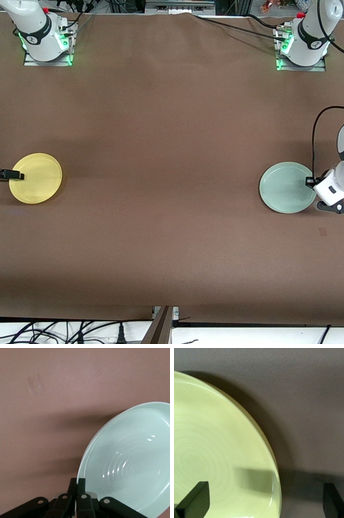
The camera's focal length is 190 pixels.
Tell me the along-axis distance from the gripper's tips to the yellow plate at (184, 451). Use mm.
18 mm

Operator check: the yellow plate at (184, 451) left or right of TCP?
left

